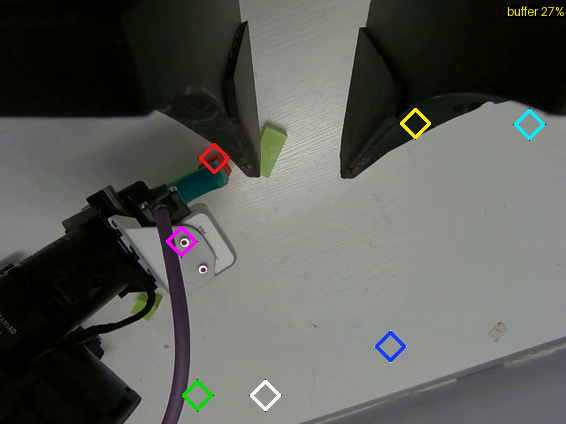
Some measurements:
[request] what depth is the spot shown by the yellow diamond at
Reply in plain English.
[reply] It's about 87 millimetres away.
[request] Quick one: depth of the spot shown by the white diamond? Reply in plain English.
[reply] Estimated at 520 millimetres.
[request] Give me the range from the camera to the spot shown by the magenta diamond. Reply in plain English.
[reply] It's 201 millimetres away.
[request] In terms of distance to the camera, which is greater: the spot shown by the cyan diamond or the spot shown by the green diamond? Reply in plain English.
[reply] The spot shown by the green diamond.
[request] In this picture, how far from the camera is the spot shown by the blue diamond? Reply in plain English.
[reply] About 496 millimetres.
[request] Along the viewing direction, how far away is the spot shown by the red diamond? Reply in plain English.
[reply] 369 millimetres, roughly.
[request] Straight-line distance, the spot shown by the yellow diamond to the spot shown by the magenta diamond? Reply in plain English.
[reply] Just about 154 millimetres.
